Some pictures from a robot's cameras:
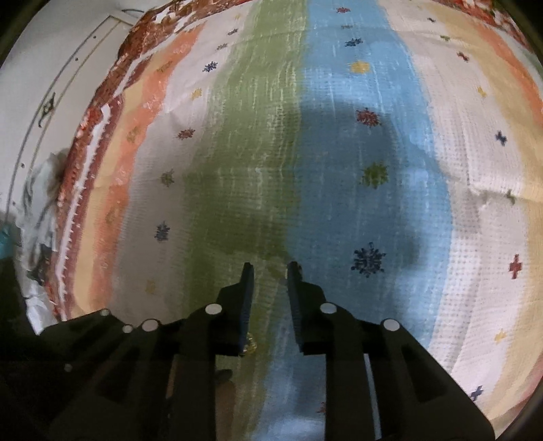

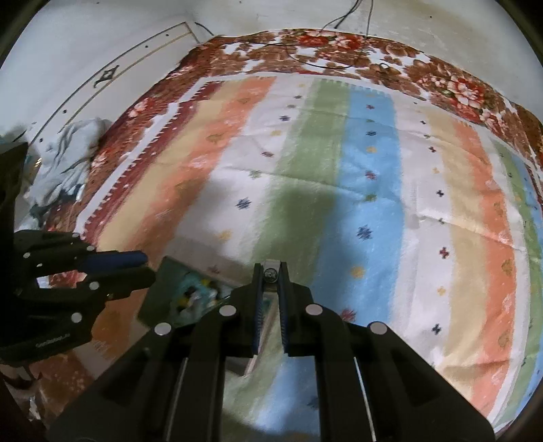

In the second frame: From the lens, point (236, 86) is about 54.5cm away.
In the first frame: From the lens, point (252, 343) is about 14.1cm away.
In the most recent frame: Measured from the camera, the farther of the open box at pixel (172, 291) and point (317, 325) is the open box at pixel (172, 291).
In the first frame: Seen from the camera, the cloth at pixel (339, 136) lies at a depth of 14.7cm.
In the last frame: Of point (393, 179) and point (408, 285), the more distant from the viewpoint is point (393, 179).
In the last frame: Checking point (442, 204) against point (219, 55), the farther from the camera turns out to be point (219, 55).
